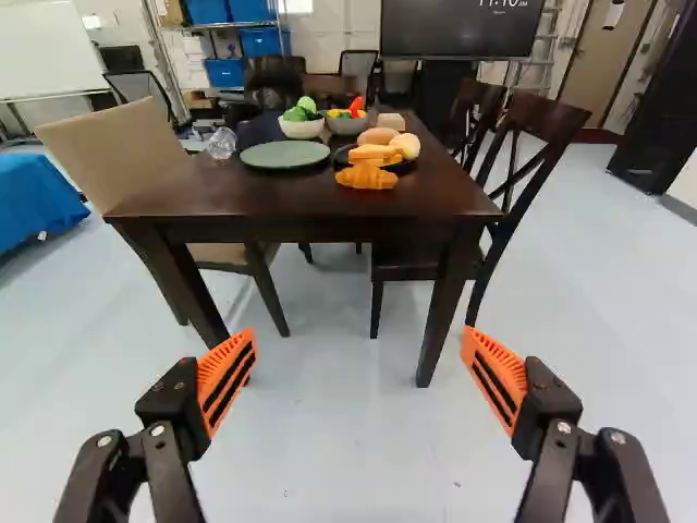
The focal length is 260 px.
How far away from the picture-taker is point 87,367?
1.012m

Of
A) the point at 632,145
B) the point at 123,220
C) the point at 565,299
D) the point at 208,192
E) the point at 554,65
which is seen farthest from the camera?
the point at 554,65

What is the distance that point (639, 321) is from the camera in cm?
117.5

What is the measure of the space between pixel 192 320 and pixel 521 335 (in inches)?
48.24

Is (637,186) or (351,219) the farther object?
(637,186)

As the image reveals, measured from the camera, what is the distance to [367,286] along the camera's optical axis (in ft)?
4.378

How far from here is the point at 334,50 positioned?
3.331m

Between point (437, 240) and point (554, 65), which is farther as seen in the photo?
point (554, 65)

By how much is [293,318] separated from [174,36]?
3.867 metres

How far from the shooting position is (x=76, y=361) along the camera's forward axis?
3.385 feet

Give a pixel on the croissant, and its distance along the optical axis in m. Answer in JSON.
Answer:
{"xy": [367, 178], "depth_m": 0.565}

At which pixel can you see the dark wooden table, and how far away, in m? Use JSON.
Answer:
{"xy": [293, 202], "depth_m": 0.532}

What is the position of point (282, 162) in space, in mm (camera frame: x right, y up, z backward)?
(-204, 294, -688)

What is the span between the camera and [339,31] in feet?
10.502

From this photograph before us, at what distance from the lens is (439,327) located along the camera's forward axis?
2.396ft

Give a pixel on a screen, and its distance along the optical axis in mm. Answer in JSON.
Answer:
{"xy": [461, 29], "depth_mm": 2867}

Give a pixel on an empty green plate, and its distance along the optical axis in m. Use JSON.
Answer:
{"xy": [284, 155], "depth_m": 0.742}

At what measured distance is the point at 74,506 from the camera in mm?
77

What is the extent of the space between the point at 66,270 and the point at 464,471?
225.2 cm

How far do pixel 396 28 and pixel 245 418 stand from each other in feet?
12.644

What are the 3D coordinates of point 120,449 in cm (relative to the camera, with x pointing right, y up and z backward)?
(-9.3, -6.8, -9.9)
